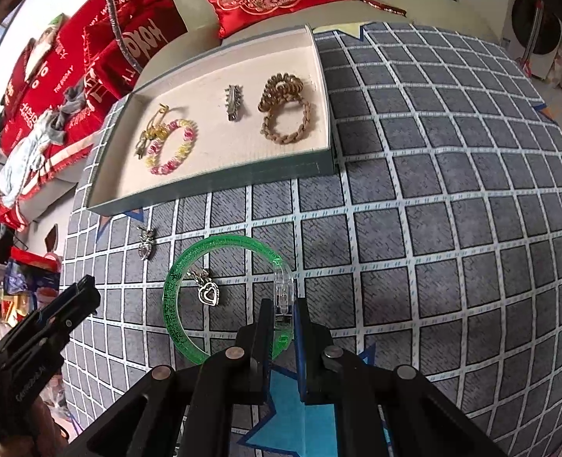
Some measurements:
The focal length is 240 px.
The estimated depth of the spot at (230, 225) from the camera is 0.194 meters.
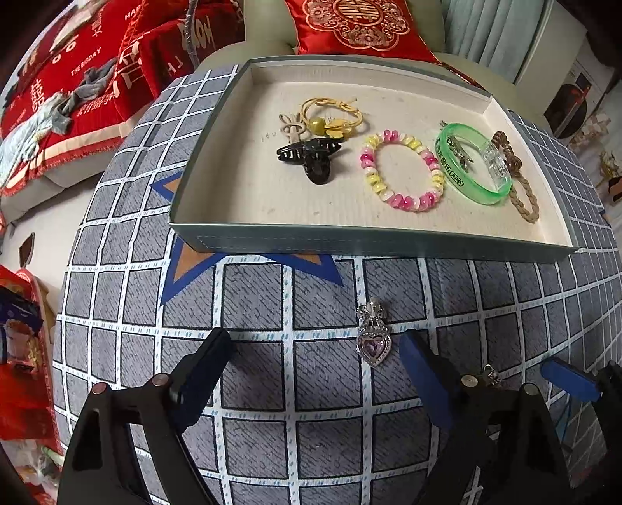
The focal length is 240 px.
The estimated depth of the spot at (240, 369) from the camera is 0.111 meters.
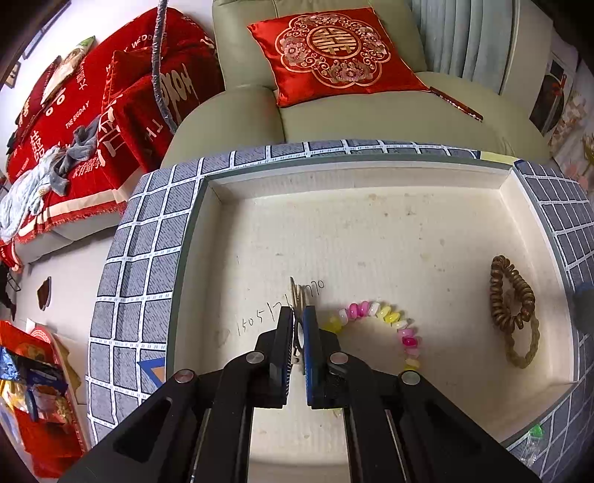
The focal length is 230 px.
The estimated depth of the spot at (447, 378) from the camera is 0.105 meters.
